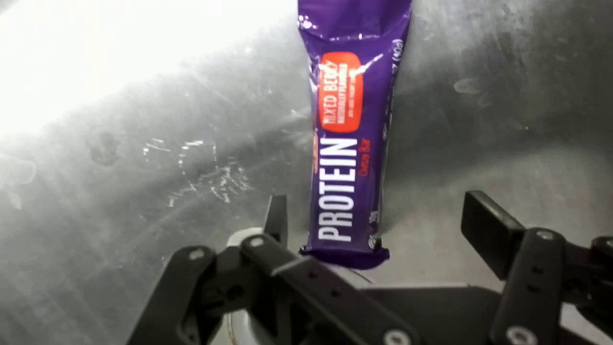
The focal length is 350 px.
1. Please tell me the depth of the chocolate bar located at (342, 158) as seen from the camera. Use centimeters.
16.7
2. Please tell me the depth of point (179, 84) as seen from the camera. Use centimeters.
18.2
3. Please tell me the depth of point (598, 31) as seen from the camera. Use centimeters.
14.9
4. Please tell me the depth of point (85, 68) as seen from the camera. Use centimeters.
18.3
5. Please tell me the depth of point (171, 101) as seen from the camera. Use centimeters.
18.5
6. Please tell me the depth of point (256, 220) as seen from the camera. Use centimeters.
20.7
